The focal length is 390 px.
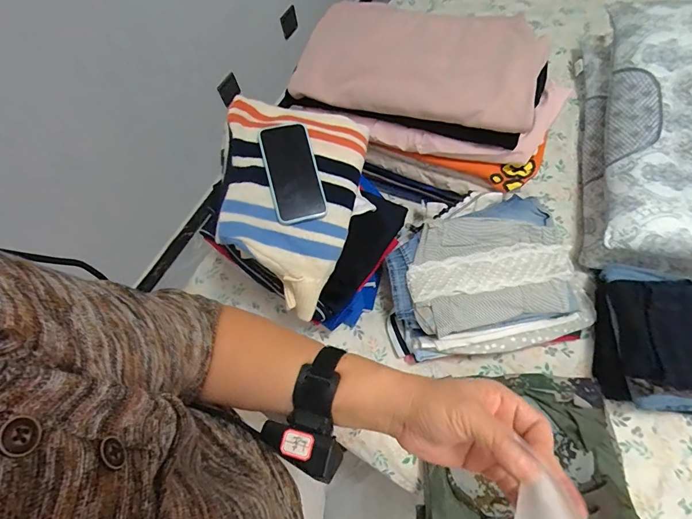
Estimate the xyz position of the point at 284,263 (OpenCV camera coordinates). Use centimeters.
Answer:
(-10.0, 0.6, 62.8)

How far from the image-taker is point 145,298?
28.0cm

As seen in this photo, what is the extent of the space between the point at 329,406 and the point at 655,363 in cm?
66.3

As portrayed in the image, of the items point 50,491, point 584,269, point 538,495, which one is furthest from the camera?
point 584,269

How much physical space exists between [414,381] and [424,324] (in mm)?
473

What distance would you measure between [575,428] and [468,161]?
55.4cm

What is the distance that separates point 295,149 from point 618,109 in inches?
28.99

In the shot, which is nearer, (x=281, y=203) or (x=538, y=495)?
(x=538, y=495)

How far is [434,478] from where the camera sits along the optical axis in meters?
0.719

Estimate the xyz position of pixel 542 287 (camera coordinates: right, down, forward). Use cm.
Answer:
(39.1, 5.5, 76.5)

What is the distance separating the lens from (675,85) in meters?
0.844

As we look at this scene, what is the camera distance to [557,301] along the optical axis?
2.456 ft

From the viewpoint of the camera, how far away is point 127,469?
17.6 centimetres

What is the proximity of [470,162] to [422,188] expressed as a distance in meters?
0.145

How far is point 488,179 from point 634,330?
39.8cm

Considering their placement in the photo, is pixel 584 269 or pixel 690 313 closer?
pixel 690 313

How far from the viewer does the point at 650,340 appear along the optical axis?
69.0cm

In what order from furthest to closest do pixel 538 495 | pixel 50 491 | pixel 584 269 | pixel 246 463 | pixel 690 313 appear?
pixel 584 269 > pixel 690 313 > pixel 246 463 > pixel 538 495 > pixel 50 491

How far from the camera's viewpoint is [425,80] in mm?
824

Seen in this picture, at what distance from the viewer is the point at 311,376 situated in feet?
1.083

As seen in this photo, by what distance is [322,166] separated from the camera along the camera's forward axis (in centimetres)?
64.9

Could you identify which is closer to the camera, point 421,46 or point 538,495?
point 538,495

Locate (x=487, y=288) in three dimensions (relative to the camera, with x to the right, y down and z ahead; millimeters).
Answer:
(281, 58, 768)
